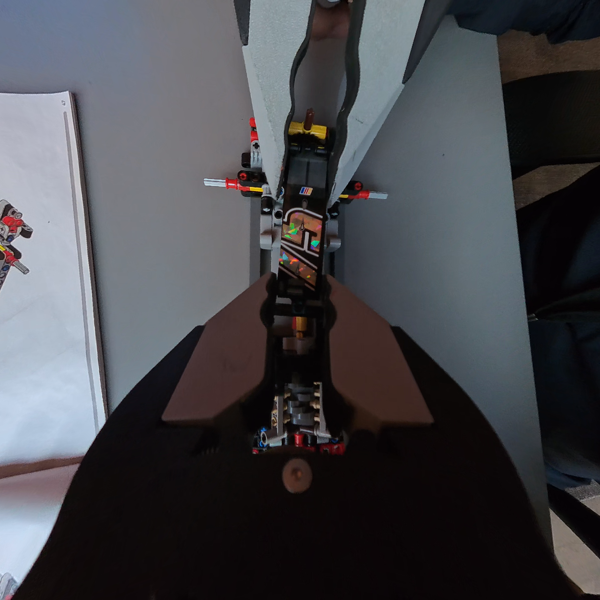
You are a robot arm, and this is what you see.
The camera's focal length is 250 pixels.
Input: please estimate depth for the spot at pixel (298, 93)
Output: About 20.4 cm from the camera.
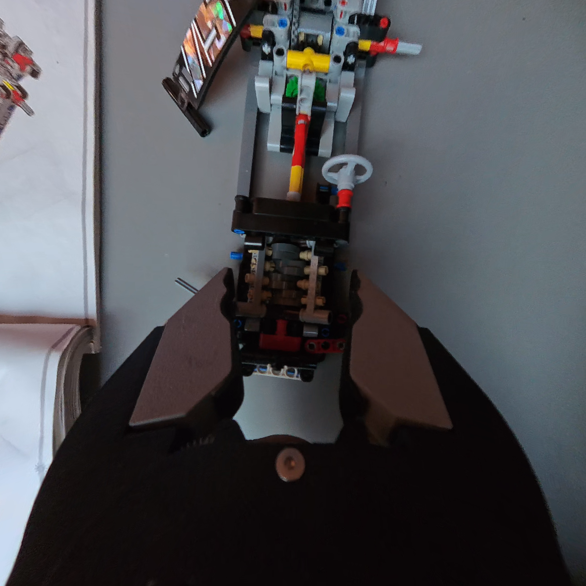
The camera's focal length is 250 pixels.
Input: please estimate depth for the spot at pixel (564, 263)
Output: About 16.6 cm from the camera.
